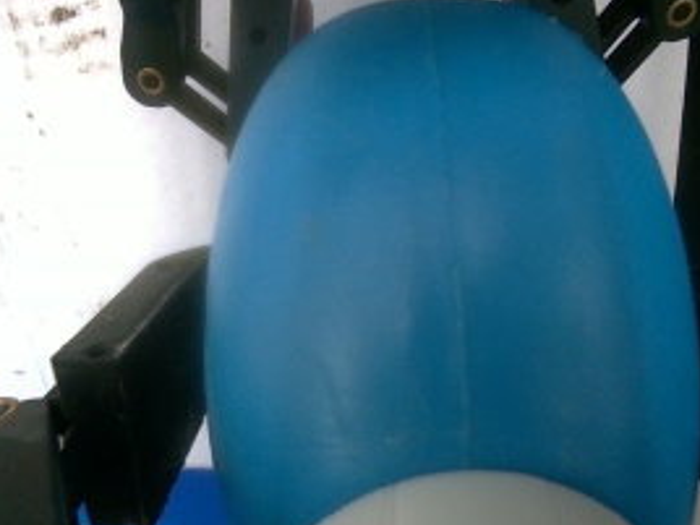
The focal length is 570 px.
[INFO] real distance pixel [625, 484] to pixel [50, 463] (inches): 2.5
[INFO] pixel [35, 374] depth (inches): 11.4
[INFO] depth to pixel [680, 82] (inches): 8.4
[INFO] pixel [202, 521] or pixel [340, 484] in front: pixel [340, 484]
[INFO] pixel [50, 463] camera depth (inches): 2.4
